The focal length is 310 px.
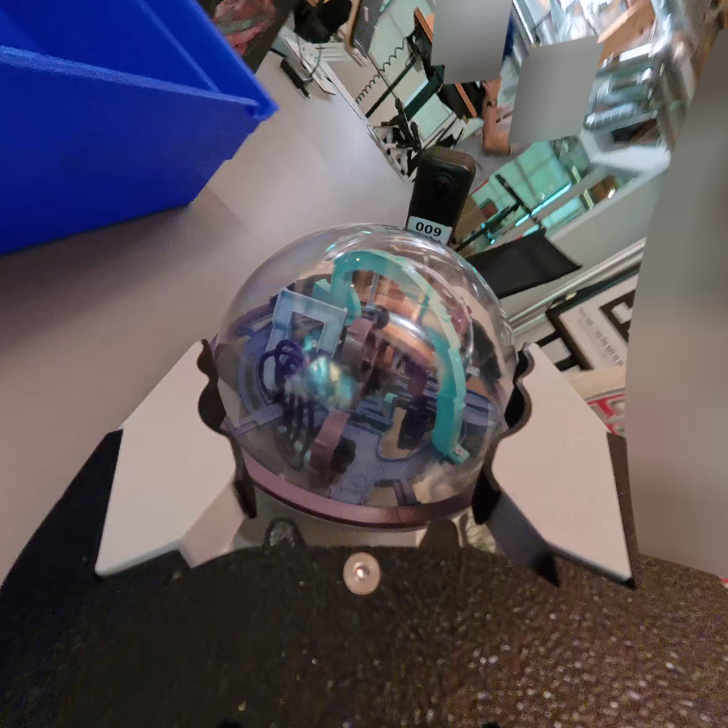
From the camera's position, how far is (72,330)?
0.15 metres

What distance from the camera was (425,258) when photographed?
12.2cm

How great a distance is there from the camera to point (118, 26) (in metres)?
0.20

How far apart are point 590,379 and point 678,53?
3588 millimetres

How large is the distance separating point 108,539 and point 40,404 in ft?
0.37

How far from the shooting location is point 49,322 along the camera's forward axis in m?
0.14

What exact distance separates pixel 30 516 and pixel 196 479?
98mm

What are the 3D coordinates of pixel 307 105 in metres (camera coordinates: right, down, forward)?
(-0.136, -0.619, 0.731)

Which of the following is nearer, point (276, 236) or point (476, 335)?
point (476, 335)

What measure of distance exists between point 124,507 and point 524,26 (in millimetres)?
7070

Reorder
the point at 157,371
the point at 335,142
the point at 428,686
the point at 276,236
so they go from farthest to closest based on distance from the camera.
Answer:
1. the point at 335,142
2. the point at 276,236
3. the point at 157,371
4. the point at 428,686

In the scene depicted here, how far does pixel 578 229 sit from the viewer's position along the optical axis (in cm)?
346.6

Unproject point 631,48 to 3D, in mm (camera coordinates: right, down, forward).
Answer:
(2408, -2842, 2753)

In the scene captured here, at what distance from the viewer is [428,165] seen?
9.42 inches

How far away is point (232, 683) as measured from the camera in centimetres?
3.9

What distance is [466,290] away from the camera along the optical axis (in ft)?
0.40

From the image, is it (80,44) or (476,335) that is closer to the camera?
(476,335)

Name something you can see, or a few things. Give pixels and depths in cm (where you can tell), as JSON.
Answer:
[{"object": "maze ball", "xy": [362, 374], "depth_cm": 10.8}, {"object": "big blue bin", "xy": [98, 138], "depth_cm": 12.2}, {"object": "white label", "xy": [429, 228]}, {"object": "grey table", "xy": [118, 315], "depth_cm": 16.9}]
